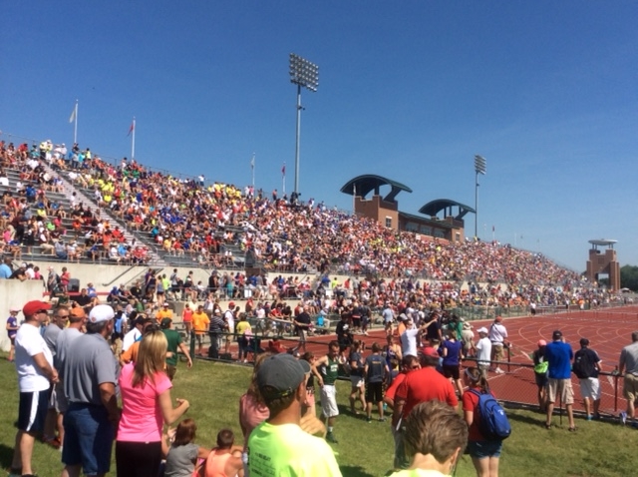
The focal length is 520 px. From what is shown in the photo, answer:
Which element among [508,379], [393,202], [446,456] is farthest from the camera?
[393,202]

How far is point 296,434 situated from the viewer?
2250mm

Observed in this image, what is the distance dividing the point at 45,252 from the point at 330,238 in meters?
23.0

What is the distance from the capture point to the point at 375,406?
1131 cm

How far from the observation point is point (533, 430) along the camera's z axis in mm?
9844

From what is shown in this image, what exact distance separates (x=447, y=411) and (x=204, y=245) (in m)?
25.6

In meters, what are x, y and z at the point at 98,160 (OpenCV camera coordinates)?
(-12.79, -4.53, 29.95)

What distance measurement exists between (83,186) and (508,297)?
37.7 m

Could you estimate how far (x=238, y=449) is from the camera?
502 centimetres

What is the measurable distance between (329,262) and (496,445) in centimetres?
2786

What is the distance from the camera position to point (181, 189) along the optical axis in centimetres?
3238

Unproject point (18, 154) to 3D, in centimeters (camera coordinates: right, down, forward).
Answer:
(-1506, -422, 2592)

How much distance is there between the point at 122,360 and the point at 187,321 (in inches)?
420

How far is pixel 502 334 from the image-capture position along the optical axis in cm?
1538

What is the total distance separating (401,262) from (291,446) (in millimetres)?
41839

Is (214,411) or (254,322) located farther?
(254,322)

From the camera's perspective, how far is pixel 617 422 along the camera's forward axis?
33.0 ft

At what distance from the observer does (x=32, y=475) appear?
5.00 meters

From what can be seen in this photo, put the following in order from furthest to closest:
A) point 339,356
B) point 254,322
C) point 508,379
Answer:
point 254,322
point 508,379
point 339,356

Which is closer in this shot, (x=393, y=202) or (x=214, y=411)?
(x=214, y=411)

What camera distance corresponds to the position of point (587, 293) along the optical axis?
6825cm

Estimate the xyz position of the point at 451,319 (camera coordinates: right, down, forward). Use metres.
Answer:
(4.44, 2.73, 17.38)

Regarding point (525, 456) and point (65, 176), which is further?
point (65, 176)
